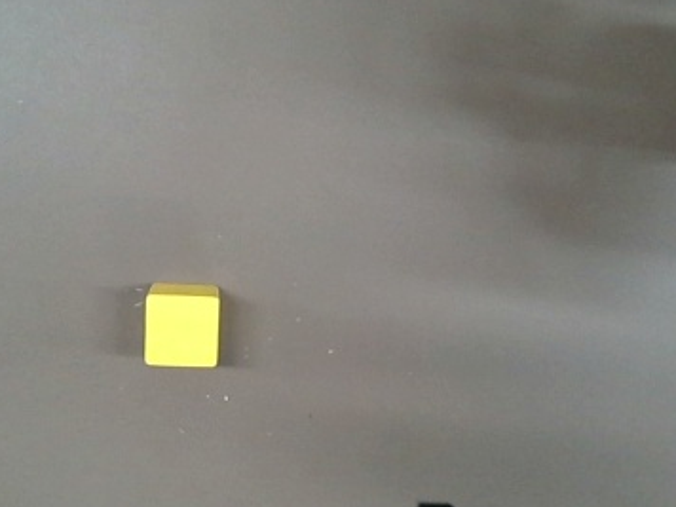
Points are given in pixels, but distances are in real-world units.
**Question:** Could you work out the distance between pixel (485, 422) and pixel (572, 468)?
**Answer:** 8.2 cm

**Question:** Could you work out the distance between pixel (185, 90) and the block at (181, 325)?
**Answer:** 17.0 cm

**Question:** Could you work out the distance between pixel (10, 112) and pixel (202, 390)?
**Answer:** 24.8 cm

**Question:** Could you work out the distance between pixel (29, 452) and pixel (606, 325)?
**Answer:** 45.5 cm

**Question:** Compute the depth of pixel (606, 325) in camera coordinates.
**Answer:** 59.1 cm

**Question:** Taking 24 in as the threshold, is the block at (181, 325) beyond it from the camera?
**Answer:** nope

